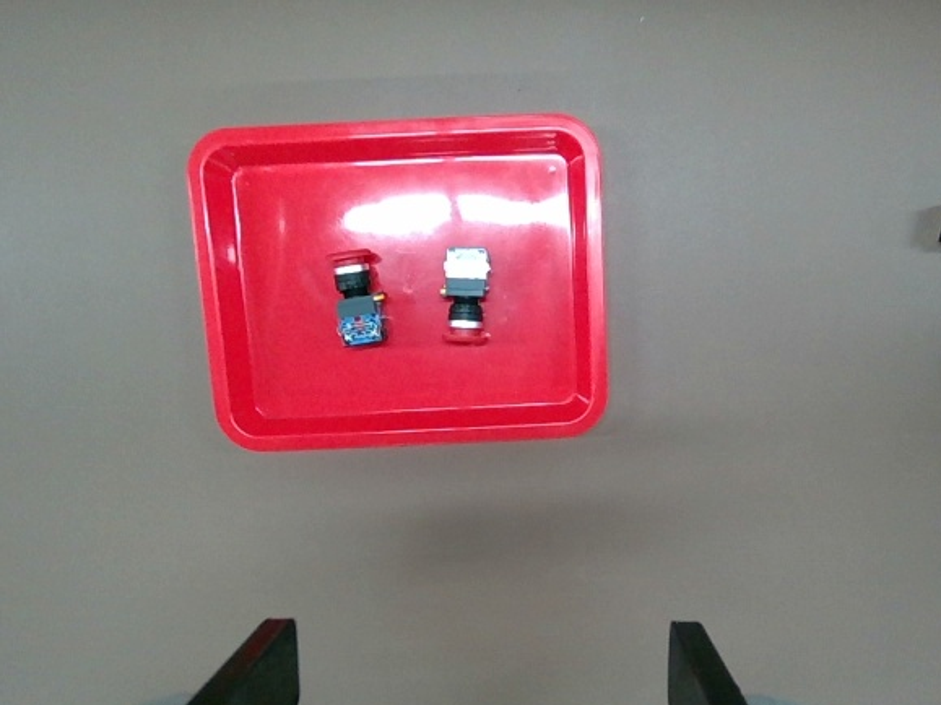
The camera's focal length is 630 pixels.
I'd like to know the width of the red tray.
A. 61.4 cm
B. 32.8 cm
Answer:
B
